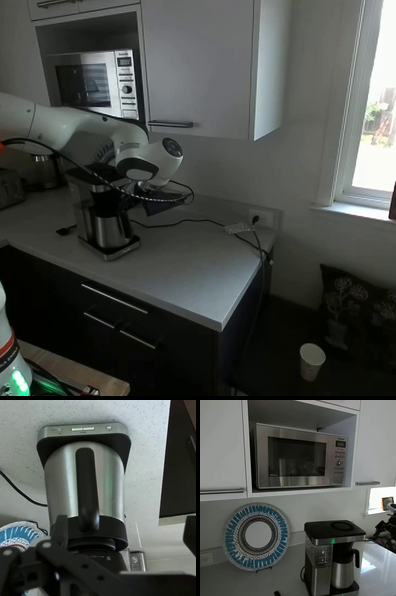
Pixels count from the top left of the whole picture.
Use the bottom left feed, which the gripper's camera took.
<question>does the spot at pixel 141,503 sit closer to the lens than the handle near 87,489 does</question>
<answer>nope</answer>
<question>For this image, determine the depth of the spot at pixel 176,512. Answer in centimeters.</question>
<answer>Its depth is about 88.9cm.</answer>
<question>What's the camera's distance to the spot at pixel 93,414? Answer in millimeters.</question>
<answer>I'd say 374mm.</answer>
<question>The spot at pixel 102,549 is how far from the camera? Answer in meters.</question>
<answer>About 0.312m from the camera.</answer>
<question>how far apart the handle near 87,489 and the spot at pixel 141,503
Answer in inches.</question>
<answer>That's roughly 16.8in.</answer>
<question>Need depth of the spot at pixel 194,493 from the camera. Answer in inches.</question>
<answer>It's 35.9in away.</answer>
